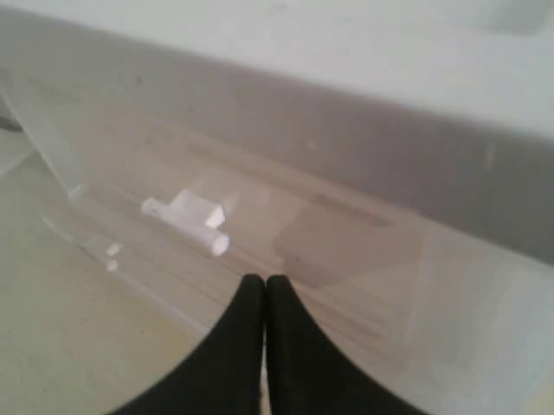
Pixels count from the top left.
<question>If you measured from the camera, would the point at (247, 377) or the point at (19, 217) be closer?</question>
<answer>Looking at the point at (247, 377) and the point at (19, 217), what sits nearer the lens is the point at (247, 377).</answer>
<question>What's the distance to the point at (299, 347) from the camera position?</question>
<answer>The point at (299, 347) sits 79 mm from the camera.</answer>
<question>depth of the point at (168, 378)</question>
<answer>The camera sees the point at (168, 378) at a depth of 69 mm.</answer>
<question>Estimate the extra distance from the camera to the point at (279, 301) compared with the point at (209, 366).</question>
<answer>Subtracting the depth of the point at (209, 366) from that of the point at (279, 301) gives 25 mm.</answer>
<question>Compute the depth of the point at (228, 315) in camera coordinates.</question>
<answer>The estimated depth of the point at (228, 315) from the camera is 91 mm.</answer>
